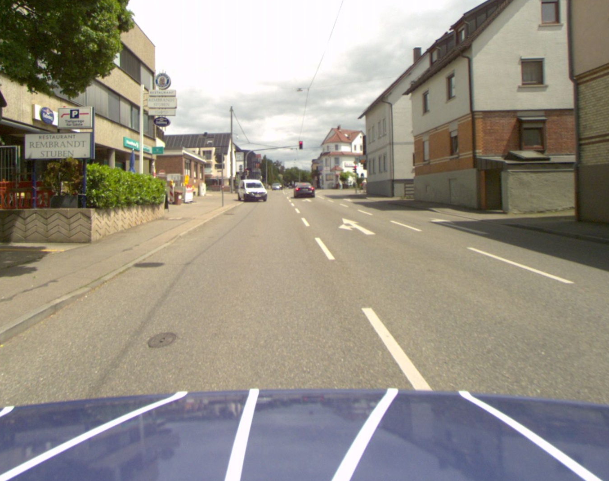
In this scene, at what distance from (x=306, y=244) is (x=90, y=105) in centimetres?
1335

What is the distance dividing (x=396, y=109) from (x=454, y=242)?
25437 mm

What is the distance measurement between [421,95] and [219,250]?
21.0m

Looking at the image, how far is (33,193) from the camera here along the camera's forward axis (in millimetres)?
9815

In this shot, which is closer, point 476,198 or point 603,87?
point 603,87

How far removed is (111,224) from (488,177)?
1649cm

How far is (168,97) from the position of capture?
15.5m

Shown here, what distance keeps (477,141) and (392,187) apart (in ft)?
47.6

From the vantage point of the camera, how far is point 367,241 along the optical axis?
10.8 meters

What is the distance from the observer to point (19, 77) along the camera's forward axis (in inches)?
186

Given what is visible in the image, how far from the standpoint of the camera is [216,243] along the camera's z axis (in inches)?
437

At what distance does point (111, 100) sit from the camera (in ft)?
62.7

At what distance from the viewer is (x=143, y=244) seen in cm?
1052

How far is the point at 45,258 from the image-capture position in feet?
27.8

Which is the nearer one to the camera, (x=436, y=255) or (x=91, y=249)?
(x=436, y=255)

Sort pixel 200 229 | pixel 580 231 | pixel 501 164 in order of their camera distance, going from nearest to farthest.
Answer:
pixel 580 231
pixel 200 229
pixel 501 164

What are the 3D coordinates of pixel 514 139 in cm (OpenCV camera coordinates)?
(951, -476, 1970)

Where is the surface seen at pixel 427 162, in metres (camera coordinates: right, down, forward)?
(7.37, -4.95, 25.96)

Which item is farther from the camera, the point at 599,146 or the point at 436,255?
the point at 599,146

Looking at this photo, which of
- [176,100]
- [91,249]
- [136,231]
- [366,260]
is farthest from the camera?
[176,100]

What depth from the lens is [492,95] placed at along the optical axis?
19.3m

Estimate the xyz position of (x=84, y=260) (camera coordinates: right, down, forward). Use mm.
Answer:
(-4709, 424, 8341)

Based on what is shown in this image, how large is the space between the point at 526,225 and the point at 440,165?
11483 mm
